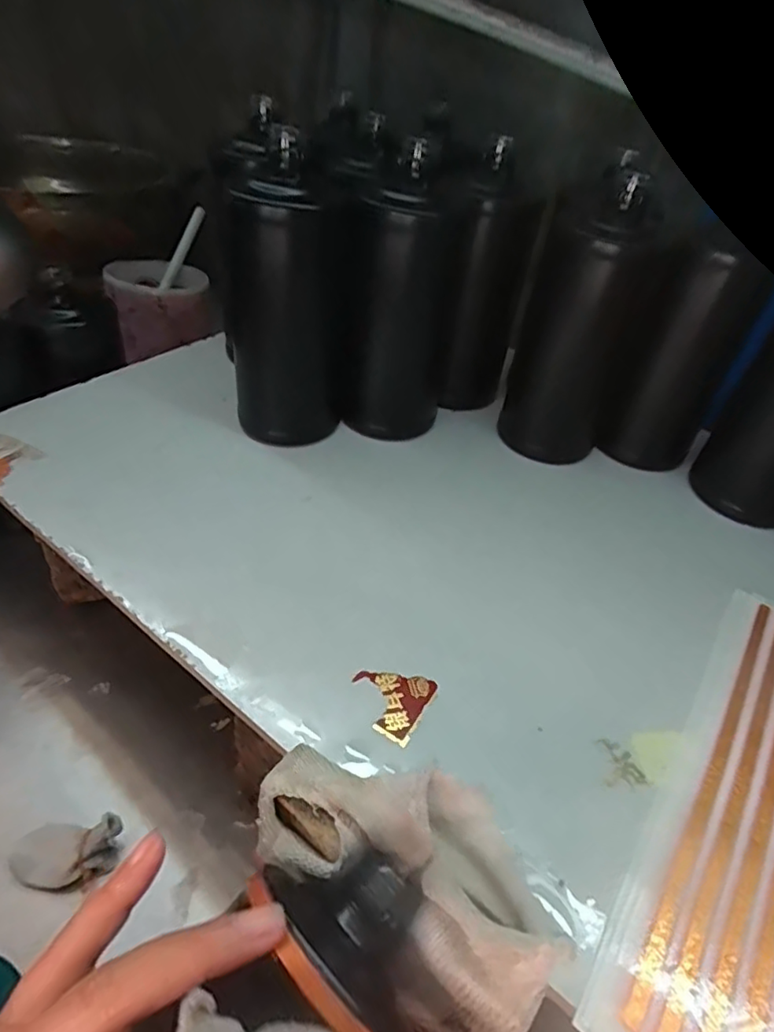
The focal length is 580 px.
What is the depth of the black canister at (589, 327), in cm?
43.3
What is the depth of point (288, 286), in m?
0.368
